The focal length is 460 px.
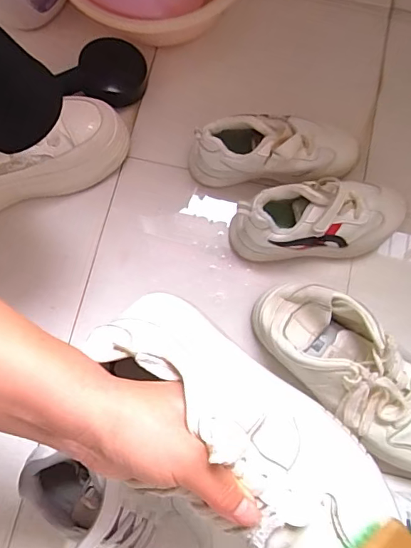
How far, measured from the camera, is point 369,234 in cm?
49.9

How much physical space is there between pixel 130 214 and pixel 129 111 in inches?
5.06

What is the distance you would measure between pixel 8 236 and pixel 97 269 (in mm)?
107

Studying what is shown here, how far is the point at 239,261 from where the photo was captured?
0.522 m

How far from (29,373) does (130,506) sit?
8.95 inches

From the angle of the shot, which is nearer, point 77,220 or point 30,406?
point 30,406

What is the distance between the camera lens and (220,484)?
0.253 metres

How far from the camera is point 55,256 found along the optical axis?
530 millimetres

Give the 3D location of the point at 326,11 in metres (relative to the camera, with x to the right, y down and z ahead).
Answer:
(0.160, -0.347, 0.603)

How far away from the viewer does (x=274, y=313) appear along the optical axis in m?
0.474

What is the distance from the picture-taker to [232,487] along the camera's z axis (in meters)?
0.257

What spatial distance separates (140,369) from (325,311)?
0.246m

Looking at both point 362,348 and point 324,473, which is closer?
point 324,473

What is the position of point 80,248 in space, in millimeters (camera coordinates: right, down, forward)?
(-145, -30, 535)

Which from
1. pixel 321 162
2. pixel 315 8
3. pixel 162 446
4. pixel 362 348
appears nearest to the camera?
pixel 162 446

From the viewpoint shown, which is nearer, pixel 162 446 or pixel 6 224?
pixel 162 446

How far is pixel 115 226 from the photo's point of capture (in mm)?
546

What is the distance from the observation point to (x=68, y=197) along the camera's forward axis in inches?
21.48

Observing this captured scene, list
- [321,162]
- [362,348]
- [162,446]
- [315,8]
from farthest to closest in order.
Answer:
[315,8] → [321,162] → [362,348] → [162,446]

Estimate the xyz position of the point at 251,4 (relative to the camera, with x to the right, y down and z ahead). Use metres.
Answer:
(0.062, -0.362, 0.614)

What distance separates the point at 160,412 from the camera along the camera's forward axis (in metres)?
0.253

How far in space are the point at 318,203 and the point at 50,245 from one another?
0.998 ft

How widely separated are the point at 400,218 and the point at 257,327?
0.203 meters
